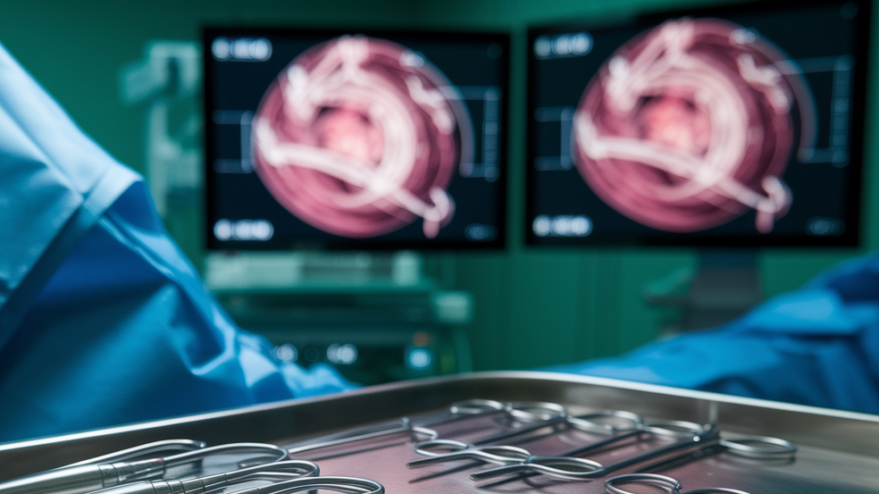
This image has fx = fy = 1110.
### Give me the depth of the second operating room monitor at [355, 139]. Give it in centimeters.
About 206.0 cm

